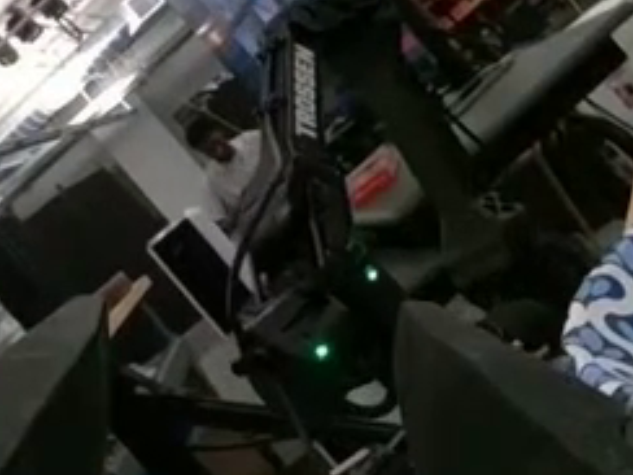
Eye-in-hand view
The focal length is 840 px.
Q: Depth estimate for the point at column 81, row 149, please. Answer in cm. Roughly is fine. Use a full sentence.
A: In this image, the depth of the point at column 81, row 149 is roughly 538 cm.
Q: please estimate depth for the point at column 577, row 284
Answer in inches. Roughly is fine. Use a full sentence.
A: Relative to the camera, the point at column 577, row 284 sits at a depth of 30 in.
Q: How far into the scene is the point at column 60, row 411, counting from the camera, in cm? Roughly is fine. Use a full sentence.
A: The range from the camera to the point at column 60, row 411 is 8 cm.
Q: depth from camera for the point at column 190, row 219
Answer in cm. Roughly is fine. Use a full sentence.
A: The estimated depth of the point at column 190, row 219 from the camera is 208 cm.
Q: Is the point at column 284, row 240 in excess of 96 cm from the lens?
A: no
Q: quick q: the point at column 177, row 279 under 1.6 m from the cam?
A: no
